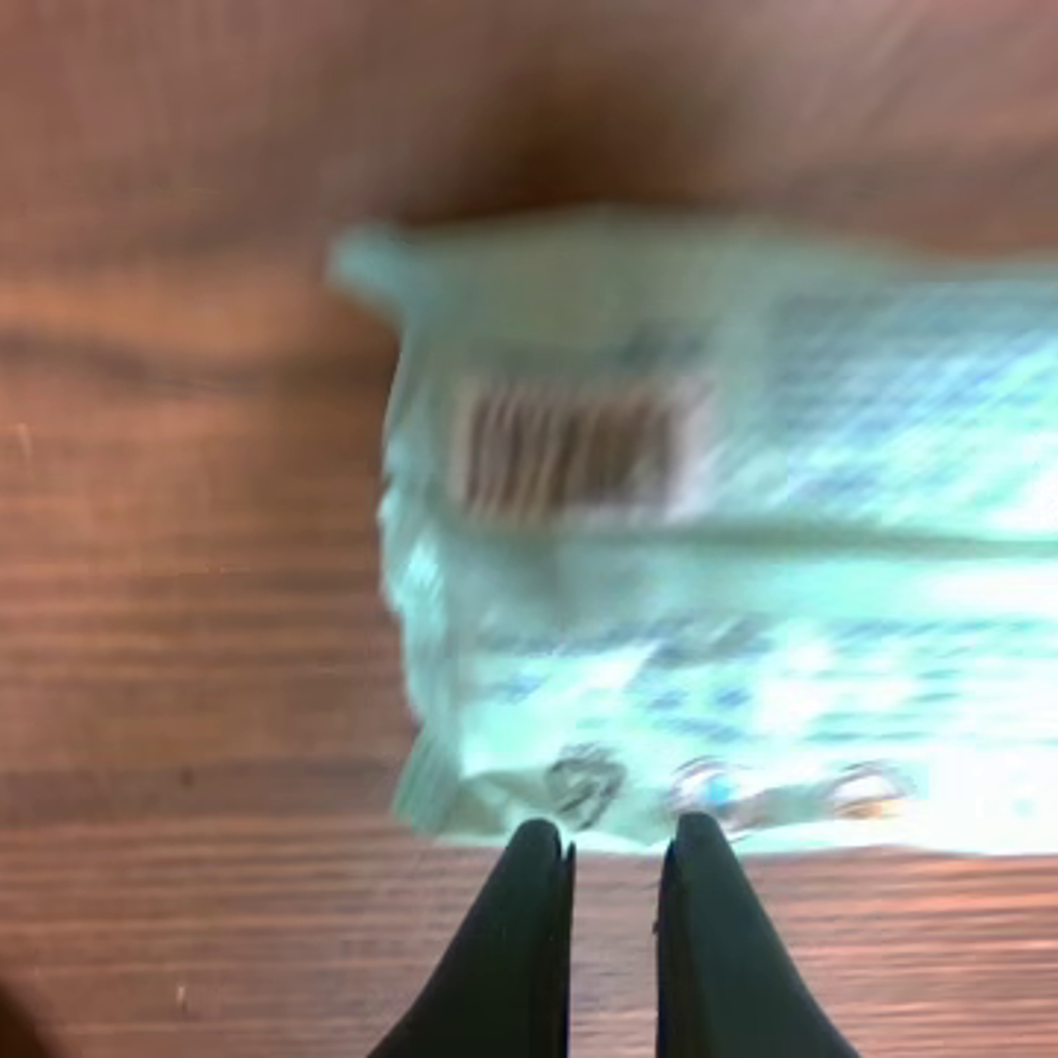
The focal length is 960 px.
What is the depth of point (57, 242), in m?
0.115
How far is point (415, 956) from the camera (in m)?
0.158
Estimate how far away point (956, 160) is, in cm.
11.0
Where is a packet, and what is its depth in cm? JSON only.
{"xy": [915, 548], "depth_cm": 12.1}
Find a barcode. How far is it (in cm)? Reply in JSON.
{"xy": [571, 451], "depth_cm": 11.6}
